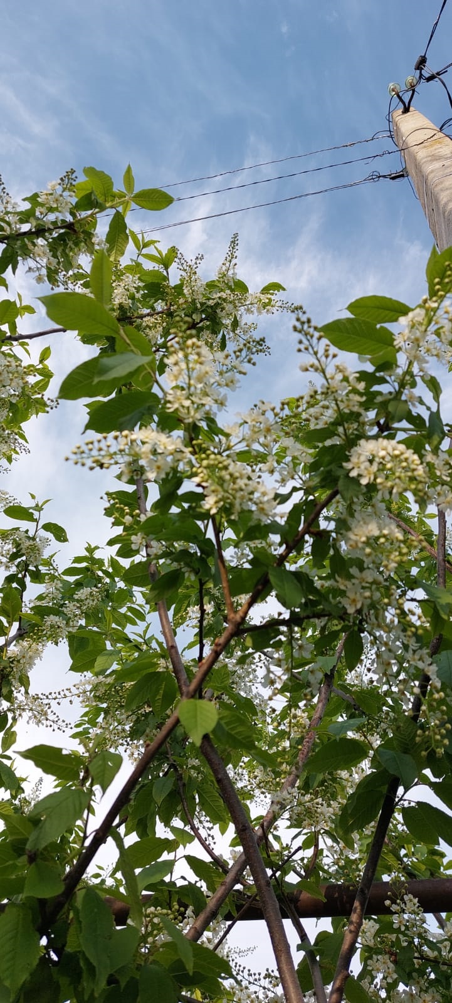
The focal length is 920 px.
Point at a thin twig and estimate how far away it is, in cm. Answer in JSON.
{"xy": [169, 728], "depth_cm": 105.8}
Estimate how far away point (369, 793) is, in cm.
131.5
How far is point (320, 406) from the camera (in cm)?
110.4
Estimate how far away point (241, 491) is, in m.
1.03
